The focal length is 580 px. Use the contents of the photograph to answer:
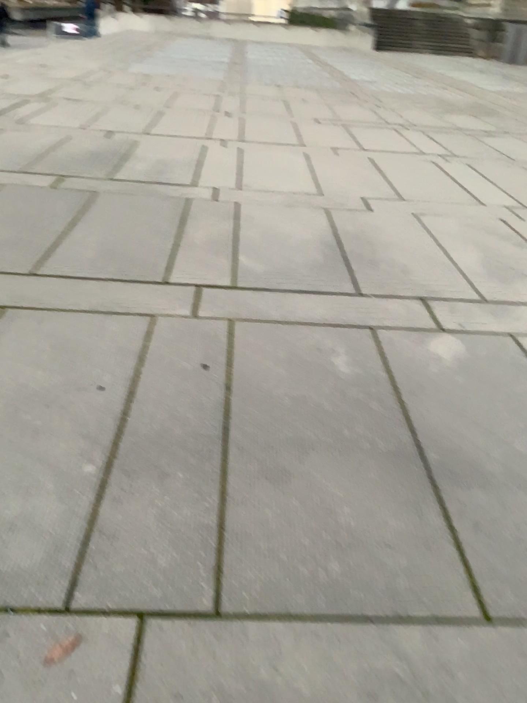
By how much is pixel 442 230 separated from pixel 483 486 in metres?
3.05

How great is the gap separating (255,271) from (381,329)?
948mm

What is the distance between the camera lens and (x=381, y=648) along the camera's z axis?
1.50m

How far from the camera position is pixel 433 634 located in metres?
1.55

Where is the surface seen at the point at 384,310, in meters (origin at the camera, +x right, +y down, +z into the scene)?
(0.69, -0.19, 3.29)

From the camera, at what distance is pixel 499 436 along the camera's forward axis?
2338 mm

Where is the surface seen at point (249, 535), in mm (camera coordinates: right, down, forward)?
(-39, 591, 1795)

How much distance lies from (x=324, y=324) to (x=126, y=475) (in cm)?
145

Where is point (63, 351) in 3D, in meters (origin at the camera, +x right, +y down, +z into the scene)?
(-0.90, 0.03, 2.64)

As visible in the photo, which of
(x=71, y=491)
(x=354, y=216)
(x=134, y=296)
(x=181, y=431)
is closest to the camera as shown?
(x=71, y=491)

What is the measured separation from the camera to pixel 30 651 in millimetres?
1423

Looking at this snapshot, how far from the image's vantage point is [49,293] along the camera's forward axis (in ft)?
10.3

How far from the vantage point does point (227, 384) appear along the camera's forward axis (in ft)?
8.23

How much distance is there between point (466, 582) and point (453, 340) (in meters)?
1.57

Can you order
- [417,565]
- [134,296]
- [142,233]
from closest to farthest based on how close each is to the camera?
[417,565], [134,296], [142,233]

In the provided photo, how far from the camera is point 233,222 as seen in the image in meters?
4.47

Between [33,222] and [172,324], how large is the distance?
1793mm

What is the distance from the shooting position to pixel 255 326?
9.77 feet

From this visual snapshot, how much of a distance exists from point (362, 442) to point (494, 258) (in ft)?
8.44

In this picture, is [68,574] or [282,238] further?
[282,238]

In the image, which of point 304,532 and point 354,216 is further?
point 354,216

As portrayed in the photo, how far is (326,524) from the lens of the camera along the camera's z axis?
1859 mm

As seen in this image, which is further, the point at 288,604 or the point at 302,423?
the point at 302,423
